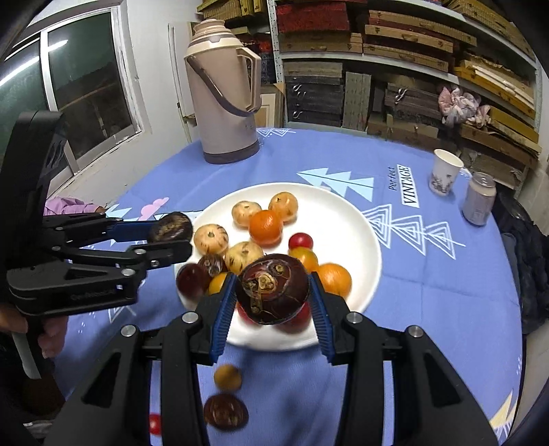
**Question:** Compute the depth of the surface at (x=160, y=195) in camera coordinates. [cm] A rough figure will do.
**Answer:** roughly 44 cm

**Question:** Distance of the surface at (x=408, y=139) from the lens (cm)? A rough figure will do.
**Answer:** roughly 101 cm

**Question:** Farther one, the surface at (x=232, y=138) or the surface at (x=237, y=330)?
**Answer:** the surface at (x=232, y=138)

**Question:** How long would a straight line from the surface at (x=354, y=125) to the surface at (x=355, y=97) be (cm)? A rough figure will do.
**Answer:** roughly 20 cm

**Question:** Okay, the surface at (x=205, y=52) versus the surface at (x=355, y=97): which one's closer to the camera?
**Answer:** the surface at (x=205, y=52)

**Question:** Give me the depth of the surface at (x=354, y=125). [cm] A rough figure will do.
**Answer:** roughly 120 cm

